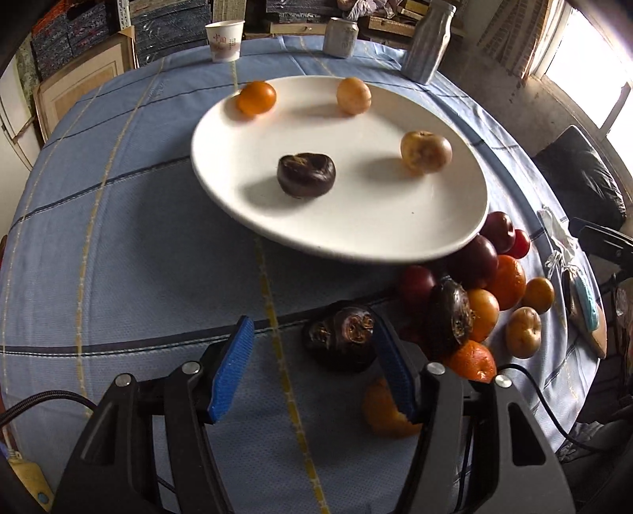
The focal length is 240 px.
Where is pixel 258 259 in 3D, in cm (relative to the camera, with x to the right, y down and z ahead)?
(-3.7, -0.1, 16.1)

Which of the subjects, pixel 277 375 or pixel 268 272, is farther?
pixel 268 272

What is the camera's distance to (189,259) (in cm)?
15.4

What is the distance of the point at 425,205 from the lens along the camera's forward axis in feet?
0.585

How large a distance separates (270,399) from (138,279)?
0.122m

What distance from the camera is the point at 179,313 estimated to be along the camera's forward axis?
5.40 inches

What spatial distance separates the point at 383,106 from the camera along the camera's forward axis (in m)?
0.239

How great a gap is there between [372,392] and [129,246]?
0.195m

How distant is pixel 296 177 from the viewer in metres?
0.149

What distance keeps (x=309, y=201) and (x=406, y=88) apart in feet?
1.192

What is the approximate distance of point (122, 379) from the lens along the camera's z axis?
2.33 inches

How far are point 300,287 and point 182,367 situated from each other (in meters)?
0.095

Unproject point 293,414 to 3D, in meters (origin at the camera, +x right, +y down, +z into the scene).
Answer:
(-0.011, 0.090, 0.122)

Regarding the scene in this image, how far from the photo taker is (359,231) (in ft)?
0.514

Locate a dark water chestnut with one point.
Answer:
[342,340]

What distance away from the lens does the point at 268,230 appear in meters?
0.117

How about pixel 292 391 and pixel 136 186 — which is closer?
pixel 292 391

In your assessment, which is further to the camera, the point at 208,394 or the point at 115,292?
the point at 115,292
